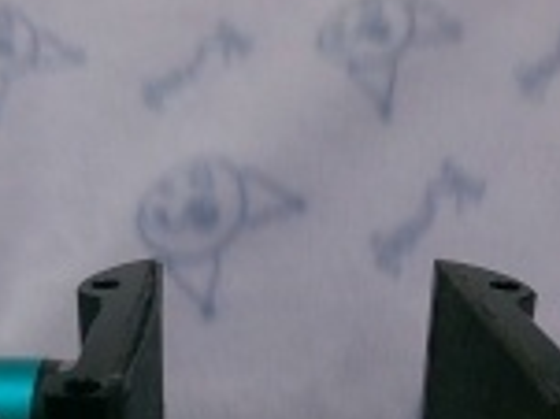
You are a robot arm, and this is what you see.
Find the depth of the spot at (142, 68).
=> It's about 172 mm away.
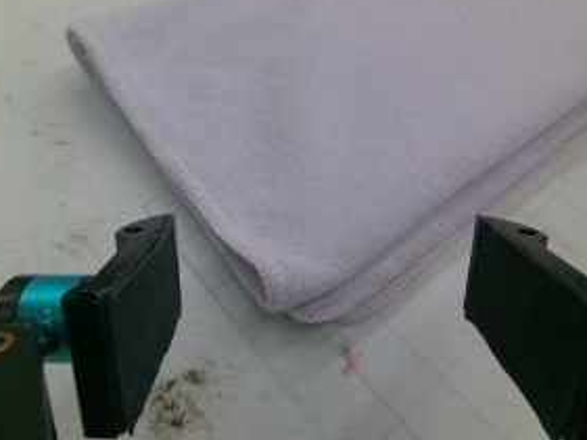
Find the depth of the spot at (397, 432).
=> It's about 135 mm away.
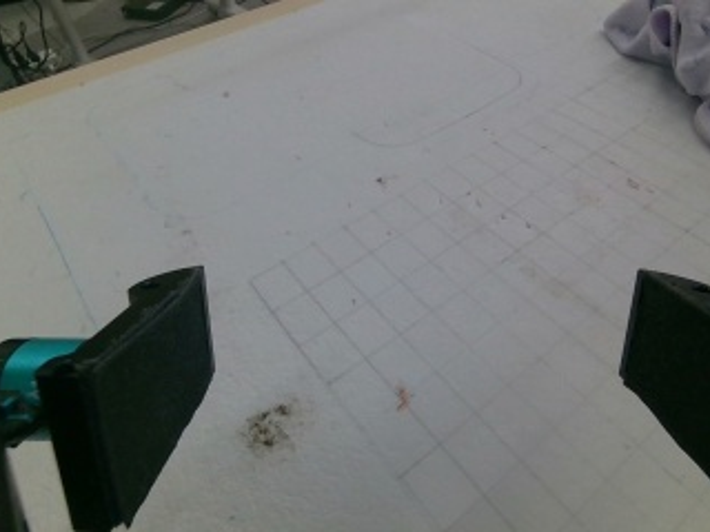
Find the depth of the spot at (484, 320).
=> It's about 220 mm away.
